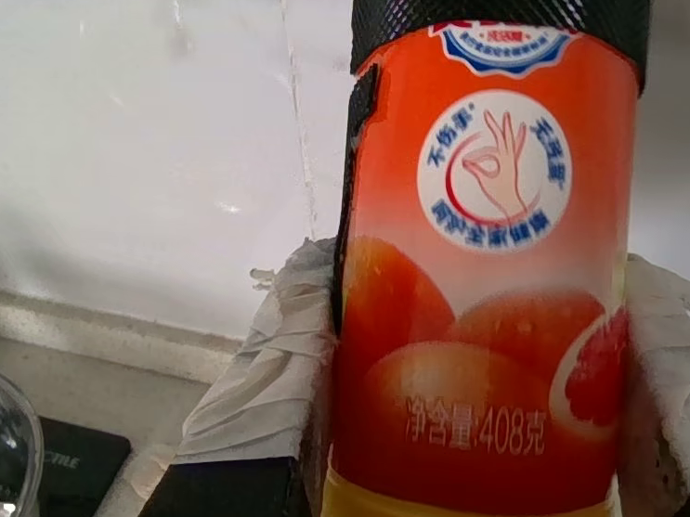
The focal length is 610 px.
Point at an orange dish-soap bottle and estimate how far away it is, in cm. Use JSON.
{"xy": [495, 100], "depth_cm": 10.2}
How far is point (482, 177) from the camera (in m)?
0.101
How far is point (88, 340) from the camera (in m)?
0.437
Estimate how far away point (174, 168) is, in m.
0.330
